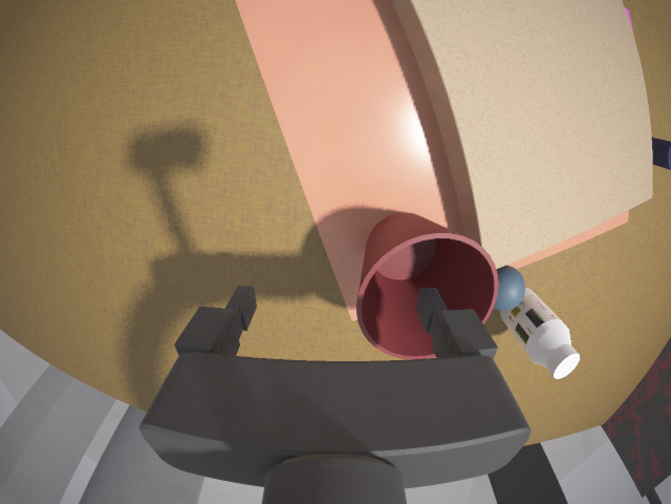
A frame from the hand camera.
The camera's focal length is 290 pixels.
Can you tell me which is farther away, the ball at (509, 288) or the box at (535, 114)?
ball

For this image, determine the depth of the cup at (415, 270). [cm] No need to be exact. Leave out the unit.
25

I'm wondering how far the box at (535, 114) is from pixel (632, 307). [cm] No need to be exact. Leave out the unit.
40

